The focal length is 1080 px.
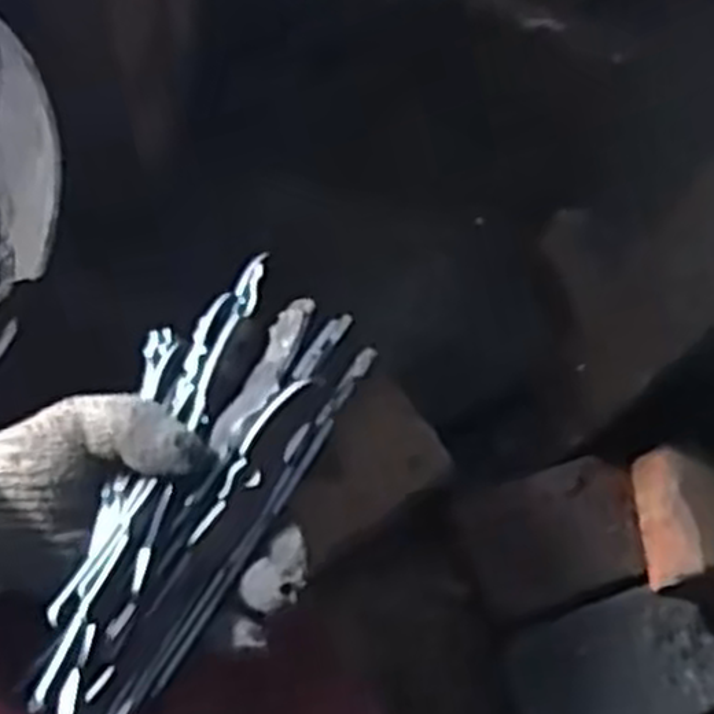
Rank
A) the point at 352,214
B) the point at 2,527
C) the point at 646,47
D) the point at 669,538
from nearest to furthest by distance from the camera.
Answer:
the point at 2,527 → the point at 669,538 → the point at 646,47 → the point at 352,214

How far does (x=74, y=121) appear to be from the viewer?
902 millimetres

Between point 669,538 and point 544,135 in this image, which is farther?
point 544,135

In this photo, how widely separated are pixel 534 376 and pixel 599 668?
0.820 feet

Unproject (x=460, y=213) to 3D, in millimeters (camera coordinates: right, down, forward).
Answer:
(97, -137, 1096)

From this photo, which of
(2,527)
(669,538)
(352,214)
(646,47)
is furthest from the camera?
(352,214)

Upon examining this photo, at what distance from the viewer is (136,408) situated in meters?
0.425

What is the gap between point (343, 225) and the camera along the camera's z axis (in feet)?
3.621

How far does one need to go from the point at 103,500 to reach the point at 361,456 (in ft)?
1.664

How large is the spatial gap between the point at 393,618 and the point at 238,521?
52.4 cm

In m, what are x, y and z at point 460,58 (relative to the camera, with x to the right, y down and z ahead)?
(0.088, -0.263, 1.016)

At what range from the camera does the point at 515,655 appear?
91.0cm

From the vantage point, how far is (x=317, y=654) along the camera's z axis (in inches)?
36.18

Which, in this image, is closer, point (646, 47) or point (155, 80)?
point (155, 80)

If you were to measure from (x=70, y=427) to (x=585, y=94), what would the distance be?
2.359 feet

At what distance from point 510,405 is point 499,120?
27.1 centimetres

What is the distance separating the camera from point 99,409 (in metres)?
0.428

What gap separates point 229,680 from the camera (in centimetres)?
91.2

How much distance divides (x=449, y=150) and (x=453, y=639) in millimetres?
459

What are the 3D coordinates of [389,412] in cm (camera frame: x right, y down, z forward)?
(2.6, 4.9, 94.3)

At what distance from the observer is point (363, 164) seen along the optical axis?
1.078 meters

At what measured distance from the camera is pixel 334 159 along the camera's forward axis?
1074mm
